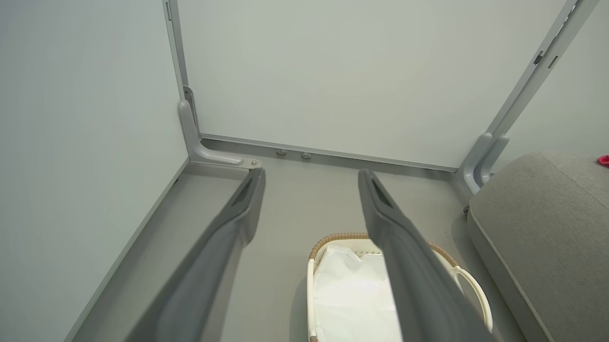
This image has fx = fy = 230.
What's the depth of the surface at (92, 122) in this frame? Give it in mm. 333 millimetres
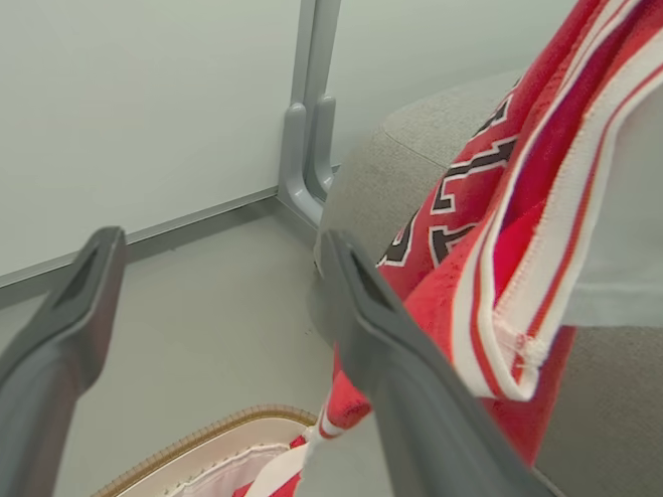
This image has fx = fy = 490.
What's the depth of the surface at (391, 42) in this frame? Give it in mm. 902 millimetres
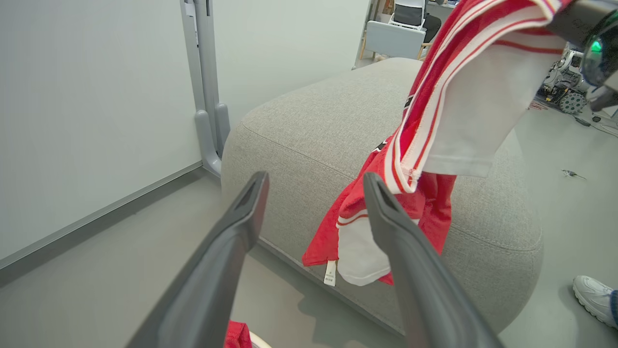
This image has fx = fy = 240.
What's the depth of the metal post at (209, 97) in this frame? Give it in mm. 658 millimetres
